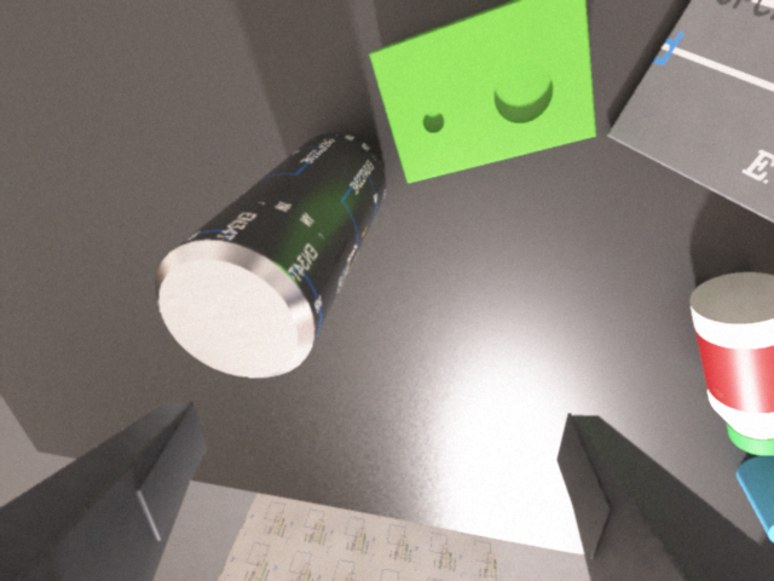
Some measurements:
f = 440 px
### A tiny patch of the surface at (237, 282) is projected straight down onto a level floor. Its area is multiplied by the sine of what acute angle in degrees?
90

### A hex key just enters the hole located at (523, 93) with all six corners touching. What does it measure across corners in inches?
1

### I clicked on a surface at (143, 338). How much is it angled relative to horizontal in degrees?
0

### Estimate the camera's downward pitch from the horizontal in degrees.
55

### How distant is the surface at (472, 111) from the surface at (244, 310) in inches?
5

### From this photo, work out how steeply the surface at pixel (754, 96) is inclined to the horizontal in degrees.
39

